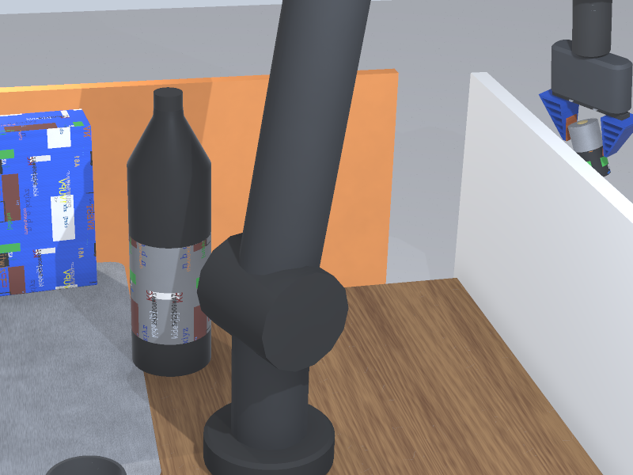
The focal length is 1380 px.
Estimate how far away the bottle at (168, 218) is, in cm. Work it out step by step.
Physical size ~ 31.7 cm
Edges: (168, 87), (168, 376)
Apparent size = 376 - 87 = 289 px
Depth = focal length * physical size / apparent size = 1380 * 31.7 / 289 = 151.4 cm
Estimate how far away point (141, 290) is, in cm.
146.5
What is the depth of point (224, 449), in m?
1.316
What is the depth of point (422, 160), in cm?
446.7
